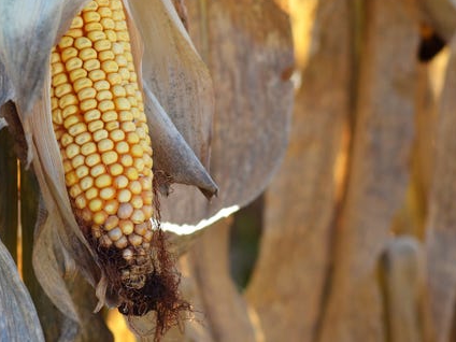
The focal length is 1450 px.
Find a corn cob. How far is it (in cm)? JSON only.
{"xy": [104, 132], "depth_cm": 71.5}
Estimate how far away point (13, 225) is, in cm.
82.0
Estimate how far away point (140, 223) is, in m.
0.709
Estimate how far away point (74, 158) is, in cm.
71.8
